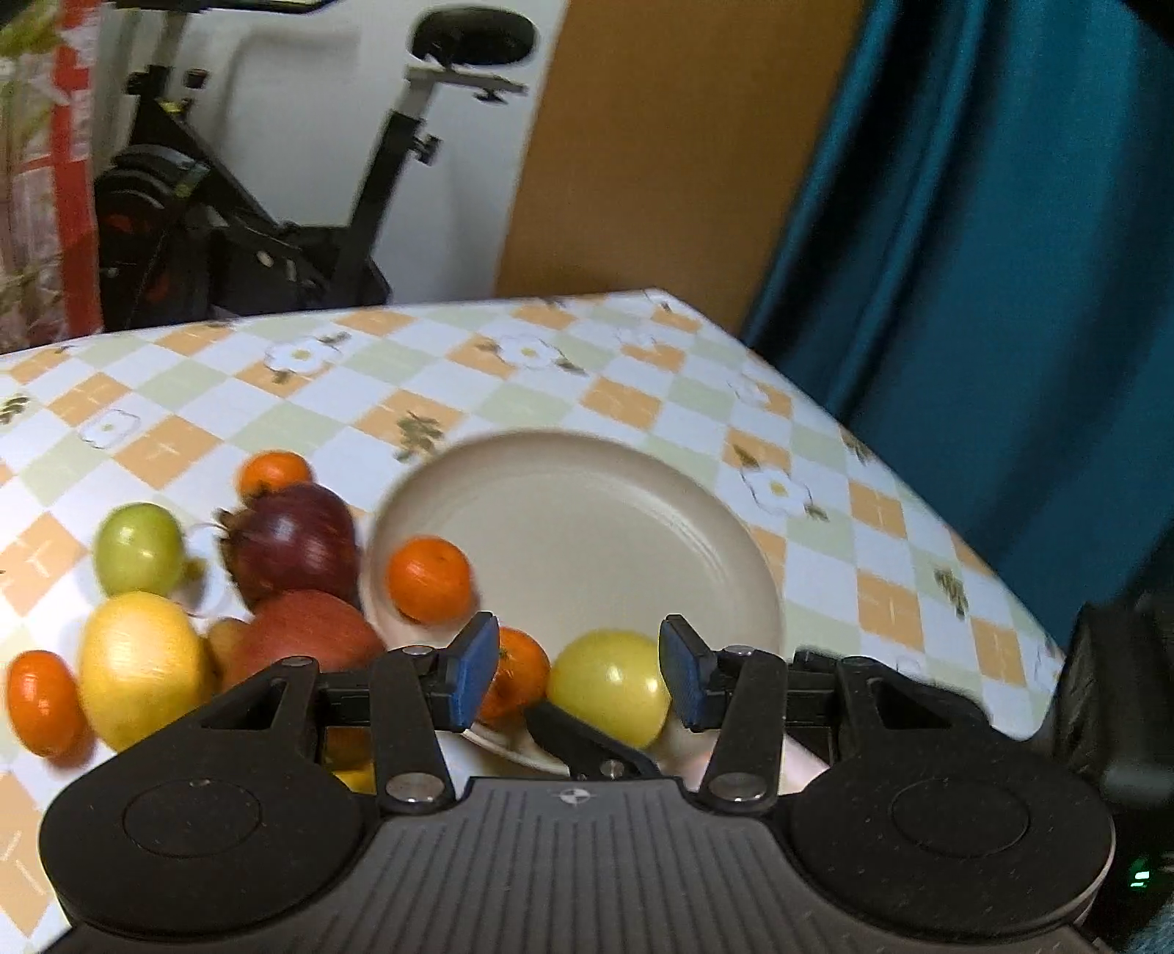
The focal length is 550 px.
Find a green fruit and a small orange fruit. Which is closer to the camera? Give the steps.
Green fruit: at (140, 538), depth ≈ 17.3 cm
Small orange fruit: at (430, 574), depth ≈ 21.5 cm
Comparison: 17.3 < 21.5
Answer: green fruit
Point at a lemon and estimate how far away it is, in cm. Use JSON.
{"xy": [144, 667], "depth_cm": 13.0}
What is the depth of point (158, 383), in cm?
30.1
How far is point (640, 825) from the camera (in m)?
0.054
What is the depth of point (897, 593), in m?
0.327
